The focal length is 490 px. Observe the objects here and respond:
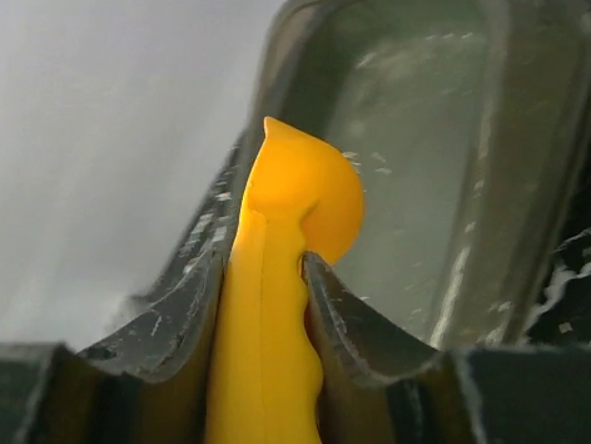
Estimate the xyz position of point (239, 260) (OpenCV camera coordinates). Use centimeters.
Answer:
(-1.5, 1.0, 13.1)

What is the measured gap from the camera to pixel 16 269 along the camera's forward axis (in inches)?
25.93

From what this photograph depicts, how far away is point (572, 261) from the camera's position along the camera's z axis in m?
0.314

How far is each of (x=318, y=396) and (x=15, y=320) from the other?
0.761 metres

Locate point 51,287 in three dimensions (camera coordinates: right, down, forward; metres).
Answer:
(-0.359, 0.097, 0.707)

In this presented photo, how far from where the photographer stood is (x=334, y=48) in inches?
17.50

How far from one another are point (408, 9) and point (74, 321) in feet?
2.200

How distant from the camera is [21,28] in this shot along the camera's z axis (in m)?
0.479

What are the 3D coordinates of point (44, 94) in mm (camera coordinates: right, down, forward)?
(-282, -143, 530)

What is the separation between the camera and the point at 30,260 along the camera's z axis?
660mm

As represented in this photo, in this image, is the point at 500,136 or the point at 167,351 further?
the point at 500,136

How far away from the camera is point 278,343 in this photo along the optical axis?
0.332 ft

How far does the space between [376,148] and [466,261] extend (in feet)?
0.644

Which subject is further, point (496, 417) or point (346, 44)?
point (346, 44)

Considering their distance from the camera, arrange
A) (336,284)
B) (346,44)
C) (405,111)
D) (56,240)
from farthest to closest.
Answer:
(56,240), (346,44), (405,111), (336,284)

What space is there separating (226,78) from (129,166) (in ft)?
0.561

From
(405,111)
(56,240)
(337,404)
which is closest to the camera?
(337,404)

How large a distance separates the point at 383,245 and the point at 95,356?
1.153 ft

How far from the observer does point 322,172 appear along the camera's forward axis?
18.3cm

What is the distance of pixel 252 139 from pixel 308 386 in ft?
1.143

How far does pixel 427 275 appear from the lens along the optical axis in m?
0.374

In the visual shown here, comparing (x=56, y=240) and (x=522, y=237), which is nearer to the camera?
(x=522, y=237)

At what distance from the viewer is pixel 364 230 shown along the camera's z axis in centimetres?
42.8
